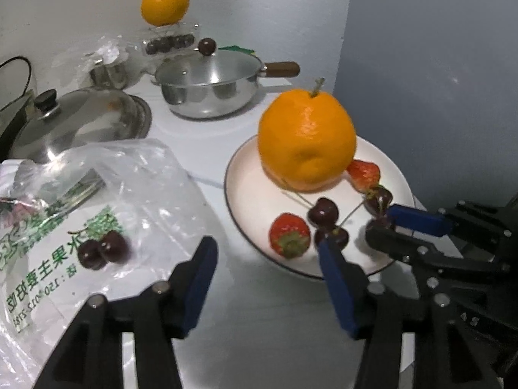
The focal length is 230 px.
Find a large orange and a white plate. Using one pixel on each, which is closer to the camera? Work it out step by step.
Large orange: pixel (306, 135), depth ≈ 17.7 cm
White plate: pixel (253, 198), depth ≈ 21.8 cm
Compare the depths: 17.7 < 21.8
Closer: large orange
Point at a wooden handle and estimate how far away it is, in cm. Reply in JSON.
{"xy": [275, 70], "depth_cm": 34.2}
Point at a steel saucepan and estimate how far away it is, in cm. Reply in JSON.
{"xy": [196, 73], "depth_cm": 29.9}
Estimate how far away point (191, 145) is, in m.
0.28
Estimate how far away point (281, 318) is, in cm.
15.6
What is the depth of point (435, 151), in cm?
33.7
